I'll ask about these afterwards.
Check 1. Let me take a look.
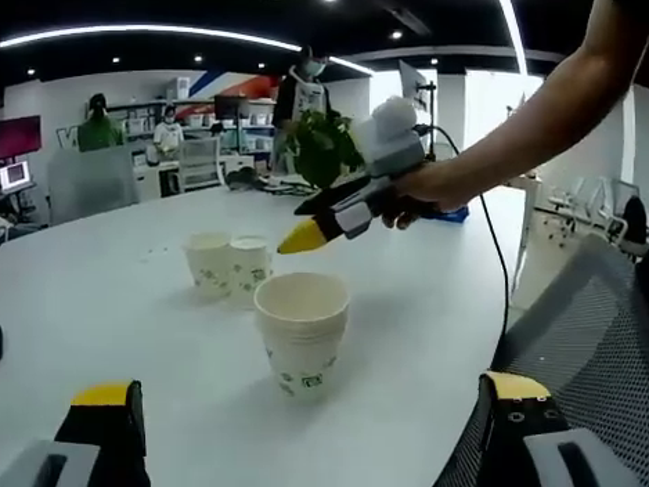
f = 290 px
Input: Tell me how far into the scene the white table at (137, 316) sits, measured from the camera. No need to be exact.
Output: ~0.33m
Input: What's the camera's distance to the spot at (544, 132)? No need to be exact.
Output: ~0.23m
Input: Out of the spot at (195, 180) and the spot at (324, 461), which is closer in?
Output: the spot at (324, 461)
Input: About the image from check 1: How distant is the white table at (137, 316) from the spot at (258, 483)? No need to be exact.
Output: ~0.28m
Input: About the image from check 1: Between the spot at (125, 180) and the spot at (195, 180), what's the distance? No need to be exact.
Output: ~1.81m
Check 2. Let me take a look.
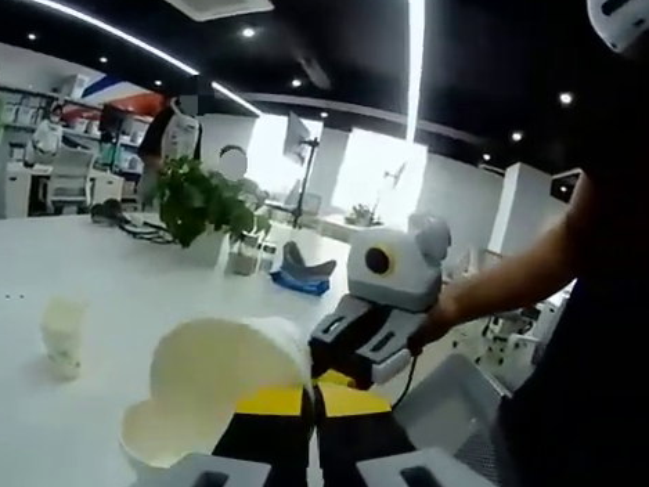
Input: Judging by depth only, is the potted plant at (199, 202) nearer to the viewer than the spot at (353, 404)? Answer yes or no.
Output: no
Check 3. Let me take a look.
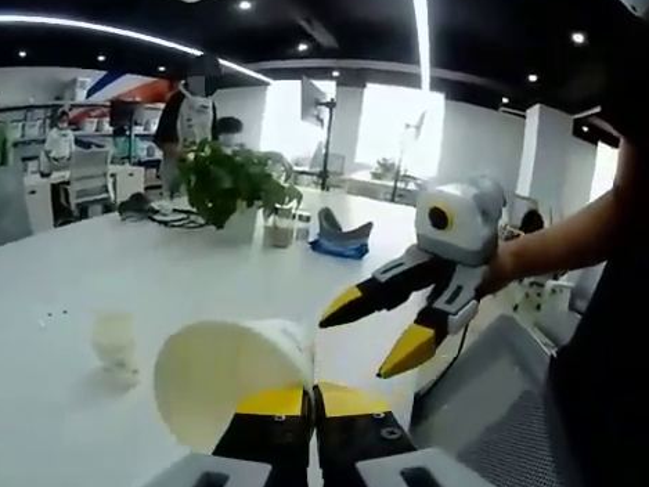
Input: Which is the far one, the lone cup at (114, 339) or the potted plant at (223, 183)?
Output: the potted plant
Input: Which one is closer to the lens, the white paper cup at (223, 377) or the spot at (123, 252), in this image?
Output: the white paper cup at (223, 377)
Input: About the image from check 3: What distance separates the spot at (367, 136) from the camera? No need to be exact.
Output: ~5.43m
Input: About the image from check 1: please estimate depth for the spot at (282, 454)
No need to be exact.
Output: ~0.18m
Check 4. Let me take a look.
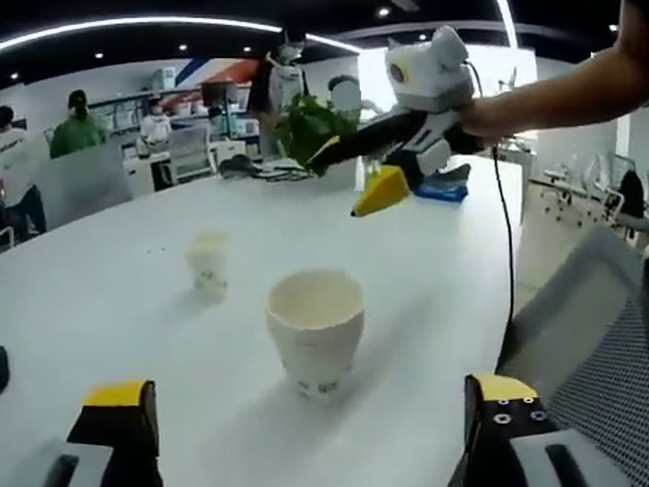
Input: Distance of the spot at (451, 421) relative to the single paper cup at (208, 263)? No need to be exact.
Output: ~0.33m
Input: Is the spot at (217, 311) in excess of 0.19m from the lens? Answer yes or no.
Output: yes
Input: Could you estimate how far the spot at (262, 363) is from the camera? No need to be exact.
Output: ~0.28m
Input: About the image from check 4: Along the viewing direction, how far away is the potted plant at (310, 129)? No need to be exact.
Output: ~0.77m
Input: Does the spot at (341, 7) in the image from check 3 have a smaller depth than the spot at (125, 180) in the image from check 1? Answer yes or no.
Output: no
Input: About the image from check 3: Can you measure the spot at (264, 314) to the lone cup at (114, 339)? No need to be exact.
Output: ~0.29m
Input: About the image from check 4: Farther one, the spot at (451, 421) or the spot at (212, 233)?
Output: the spot at (212, 233)
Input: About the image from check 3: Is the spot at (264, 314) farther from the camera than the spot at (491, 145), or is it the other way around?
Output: the spot at (491, 145)
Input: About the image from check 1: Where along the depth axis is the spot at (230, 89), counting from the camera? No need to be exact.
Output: ~5.34m
